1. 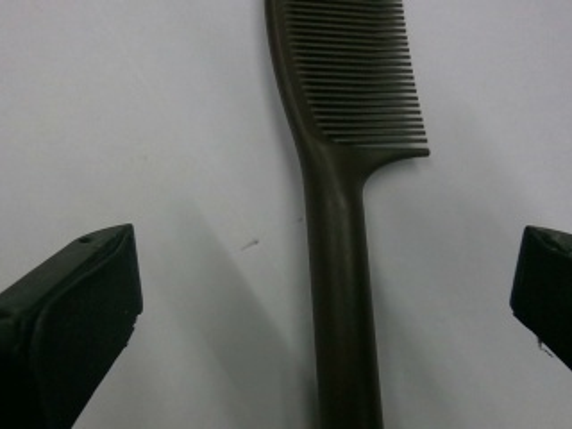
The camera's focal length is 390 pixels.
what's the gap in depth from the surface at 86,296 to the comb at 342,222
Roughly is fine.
approx. 5 centimeters

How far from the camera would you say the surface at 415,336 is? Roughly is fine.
approx. 13 centimeters

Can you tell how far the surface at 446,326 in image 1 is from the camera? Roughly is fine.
approx. 13 centimeters

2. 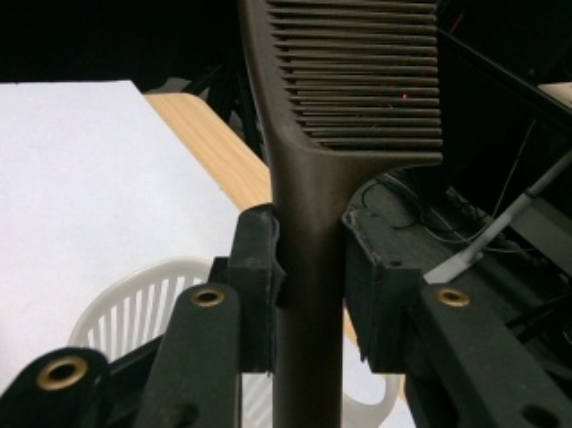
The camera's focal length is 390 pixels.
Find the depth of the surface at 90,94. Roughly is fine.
approx. 42 centimeters

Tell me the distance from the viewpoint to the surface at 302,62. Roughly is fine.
approx. 9 centimeters

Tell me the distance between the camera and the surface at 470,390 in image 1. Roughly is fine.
approx. 13 centimeters

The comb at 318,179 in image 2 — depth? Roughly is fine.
approx. 9 centimeters

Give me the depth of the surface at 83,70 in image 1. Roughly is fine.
approx. 13 centimeters

